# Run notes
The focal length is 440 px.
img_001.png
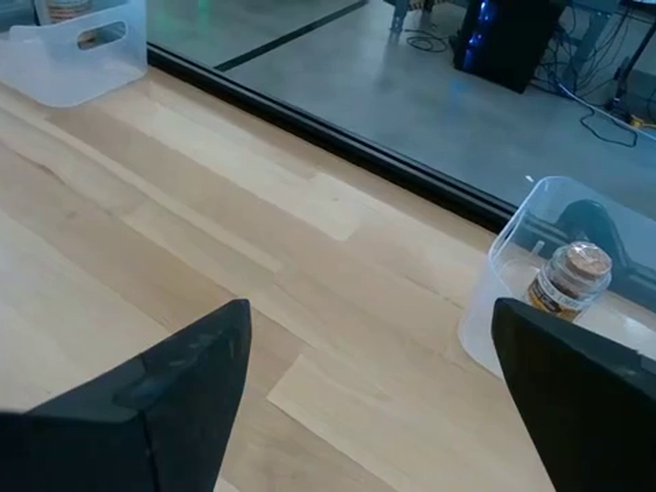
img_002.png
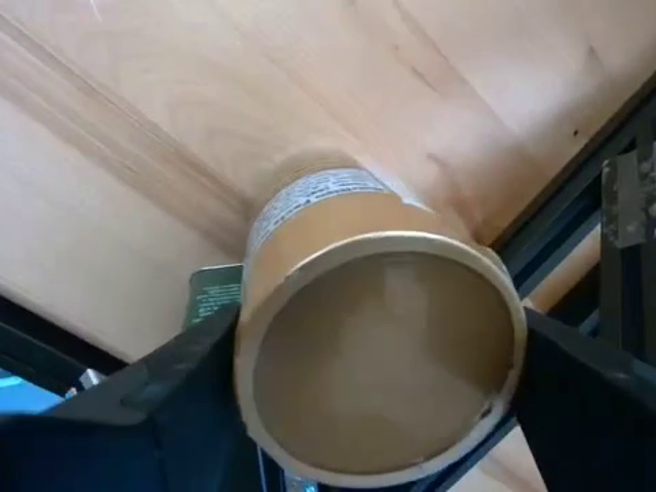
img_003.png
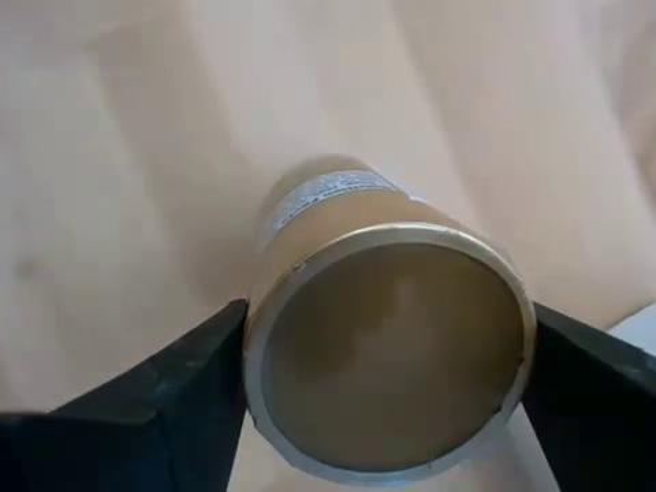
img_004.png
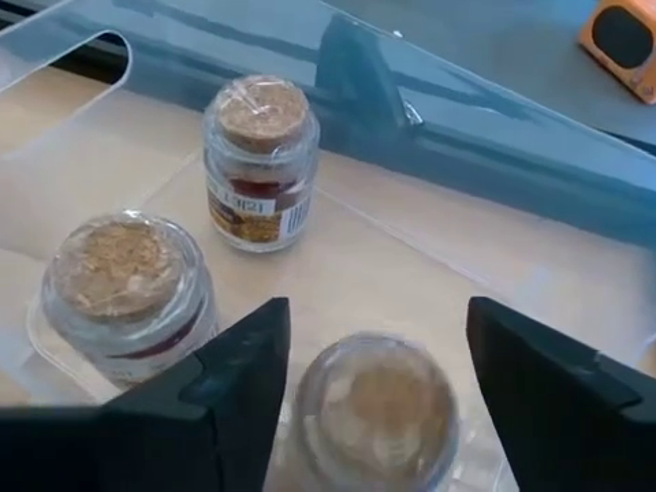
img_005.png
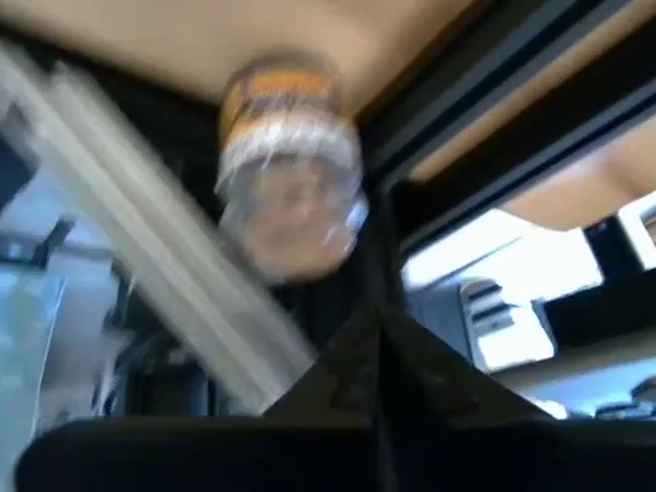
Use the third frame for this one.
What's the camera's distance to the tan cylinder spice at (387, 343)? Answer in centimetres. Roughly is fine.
9
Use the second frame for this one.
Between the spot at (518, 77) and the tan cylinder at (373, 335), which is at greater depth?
spot at (518, 77)
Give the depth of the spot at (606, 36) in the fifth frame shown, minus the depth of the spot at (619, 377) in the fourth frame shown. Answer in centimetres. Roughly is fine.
7
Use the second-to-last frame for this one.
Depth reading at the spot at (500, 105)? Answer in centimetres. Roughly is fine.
19
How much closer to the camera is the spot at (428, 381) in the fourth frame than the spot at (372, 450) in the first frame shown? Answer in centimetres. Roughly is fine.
16
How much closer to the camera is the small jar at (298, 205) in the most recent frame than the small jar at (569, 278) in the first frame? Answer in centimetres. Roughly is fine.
18
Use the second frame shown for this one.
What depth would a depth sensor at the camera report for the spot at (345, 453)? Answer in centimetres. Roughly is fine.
9
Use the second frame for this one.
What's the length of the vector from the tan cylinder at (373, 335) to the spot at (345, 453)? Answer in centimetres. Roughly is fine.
3
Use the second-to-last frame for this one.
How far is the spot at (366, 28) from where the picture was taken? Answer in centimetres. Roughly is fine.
19
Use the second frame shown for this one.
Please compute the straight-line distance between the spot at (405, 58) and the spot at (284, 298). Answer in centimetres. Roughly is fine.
13
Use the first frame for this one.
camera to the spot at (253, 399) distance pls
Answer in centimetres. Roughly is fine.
27
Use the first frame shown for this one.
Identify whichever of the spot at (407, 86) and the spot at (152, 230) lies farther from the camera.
spot at (407, 86)
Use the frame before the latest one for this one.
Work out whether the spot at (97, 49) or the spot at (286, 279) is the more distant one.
spot at (97, 49)
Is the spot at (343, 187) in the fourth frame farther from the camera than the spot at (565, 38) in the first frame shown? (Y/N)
N
